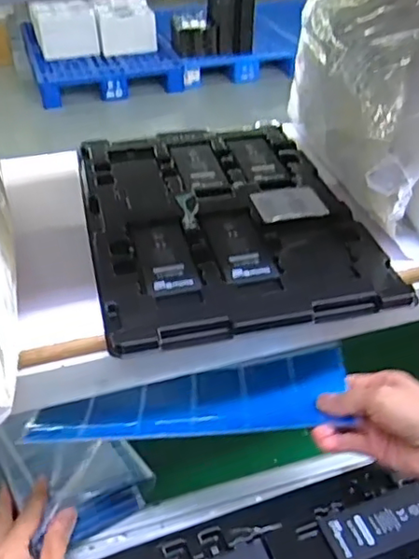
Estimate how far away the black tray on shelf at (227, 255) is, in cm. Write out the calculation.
Edges: (104, 338), (412, 287)
Physical span: about 28.7 cm
Span in pixels = sqrt((412 - 104)^2 + (338 - 287)^2) = 312 px
Focal length: about 590 px
Distance = focal length * physical span / span in pixels = 590 * 28.7 / 312 = 54.3 cm
